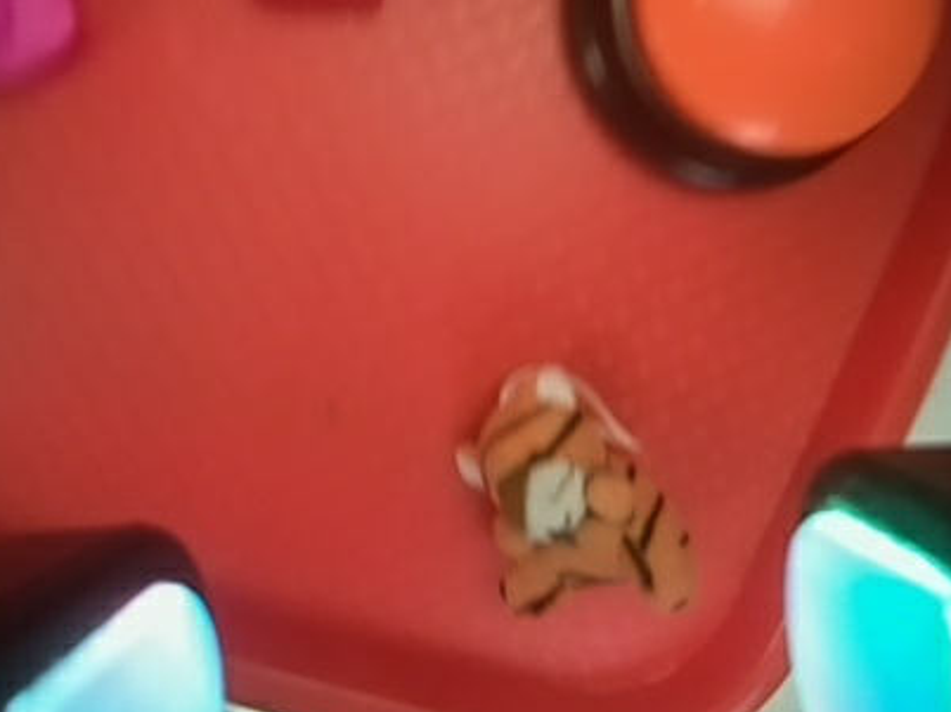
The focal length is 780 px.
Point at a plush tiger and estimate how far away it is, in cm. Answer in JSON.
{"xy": [580, 521], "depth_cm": 17.9}
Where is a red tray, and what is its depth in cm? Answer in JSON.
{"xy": [206, 285], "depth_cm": 18.8}
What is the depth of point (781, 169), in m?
0.19
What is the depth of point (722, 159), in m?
0.18
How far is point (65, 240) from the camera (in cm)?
18.1
